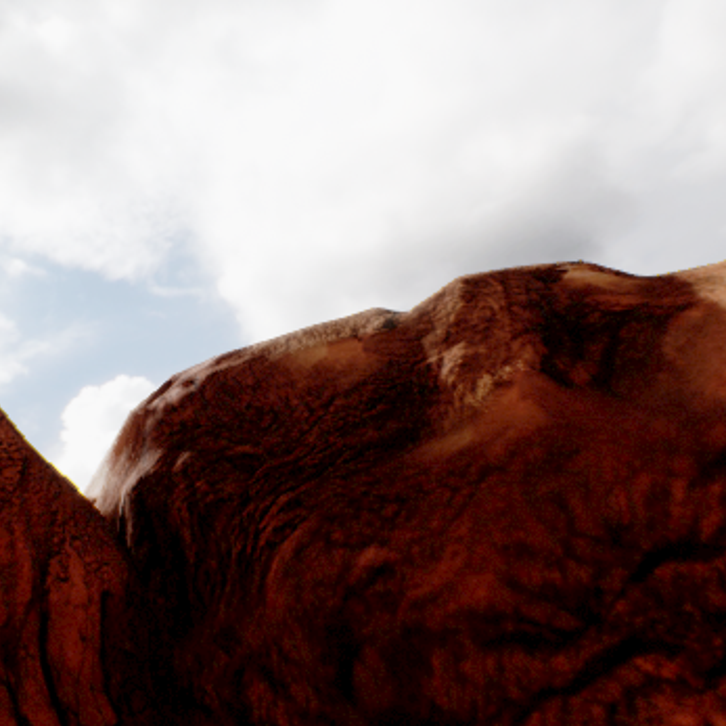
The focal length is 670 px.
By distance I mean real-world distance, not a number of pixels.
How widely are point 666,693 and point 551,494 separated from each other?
2.59 m

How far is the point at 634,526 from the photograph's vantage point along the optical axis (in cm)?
868

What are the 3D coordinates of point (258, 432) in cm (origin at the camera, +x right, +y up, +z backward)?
(-207, -136, -1271)

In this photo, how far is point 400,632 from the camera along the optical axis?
9.09 meters

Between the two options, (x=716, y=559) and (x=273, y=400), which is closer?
(x=716, y=559)

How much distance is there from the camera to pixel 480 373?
445 inches

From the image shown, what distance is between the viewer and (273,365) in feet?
44.0

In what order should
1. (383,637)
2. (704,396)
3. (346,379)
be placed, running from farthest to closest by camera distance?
1. (346,379)
2. (704,396)
3. (383,637)

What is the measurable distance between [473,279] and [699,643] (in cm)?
703

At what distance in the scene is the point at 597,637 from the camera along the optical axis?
328 inches

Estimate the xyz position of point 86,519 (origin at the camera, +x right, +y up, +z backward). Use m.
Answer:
(-4.55, -2.60, -10.34)

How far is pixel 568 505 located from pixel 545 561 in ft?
2.68

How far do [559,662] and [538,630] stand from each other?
0.41 meters

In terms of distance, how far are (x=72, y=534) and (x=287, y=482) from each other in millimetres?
3631

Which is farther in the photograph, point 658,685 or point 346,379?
point 346,379

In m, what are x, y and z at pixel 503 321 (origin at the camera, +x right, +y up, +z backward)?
(2.28, 0.68, -11.97)

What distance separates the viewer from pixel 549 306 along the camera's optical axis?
39.5 ft

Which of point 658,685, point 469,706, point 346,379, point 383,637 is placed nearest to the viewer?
point 658,685

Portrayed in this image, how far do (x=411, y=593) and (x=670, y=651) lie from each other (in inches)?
120

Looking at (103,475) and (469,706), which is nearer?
(469,706)

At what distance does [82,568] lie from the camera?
30.6 feet

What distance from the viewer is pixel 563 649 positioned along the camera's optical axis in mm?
8413

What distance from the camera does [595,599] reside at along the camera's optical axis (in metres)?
8.50
